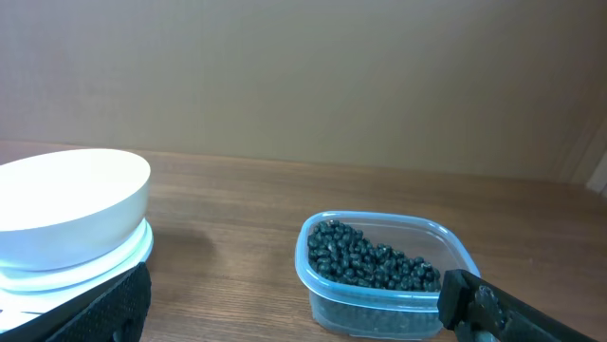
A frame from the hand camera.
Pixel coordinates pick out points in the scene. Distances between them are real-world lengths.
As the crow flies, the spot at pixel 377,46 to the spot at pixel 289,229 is 35.2 centimetres.
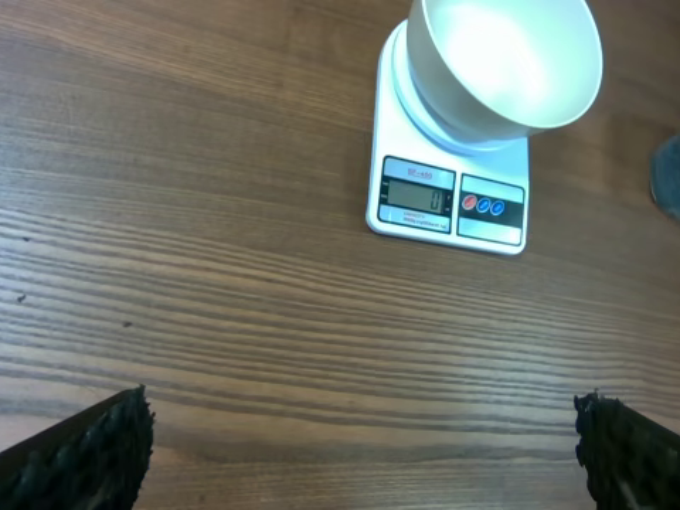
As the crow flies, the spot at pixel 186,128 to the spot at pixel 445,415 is 30.2 centimetres.
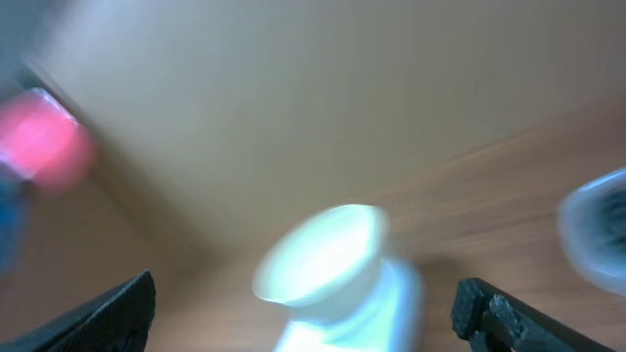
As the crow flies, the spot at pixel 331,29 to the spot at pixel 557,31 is 34.1 centimetres.
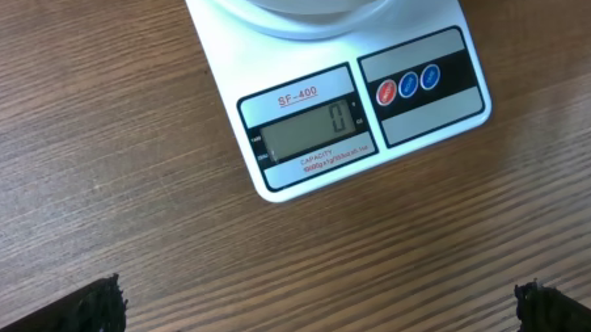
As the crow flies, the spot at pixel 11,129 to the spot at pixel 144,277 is 11.2 centimetres.
